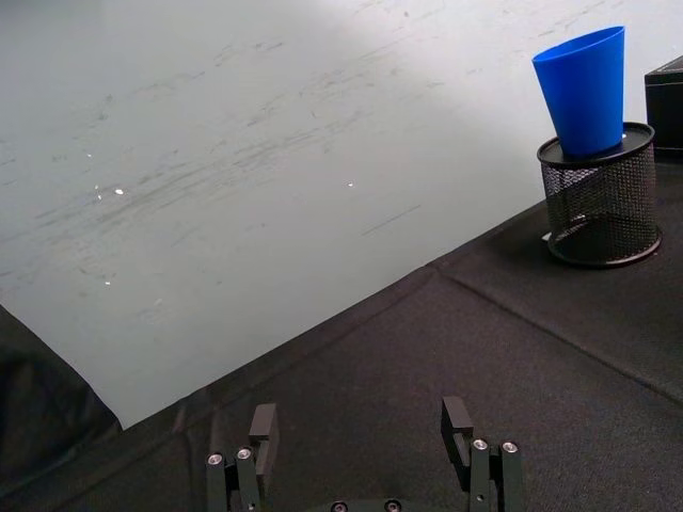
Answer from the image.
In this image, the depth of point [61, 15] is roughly 515 mm.
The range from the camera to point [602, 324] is 299 mm.
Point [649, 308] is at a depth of 296 mm.
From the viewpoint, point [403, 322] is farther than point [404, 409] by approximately 88 mm.
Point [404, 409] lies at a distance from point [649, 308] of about 188 mm.
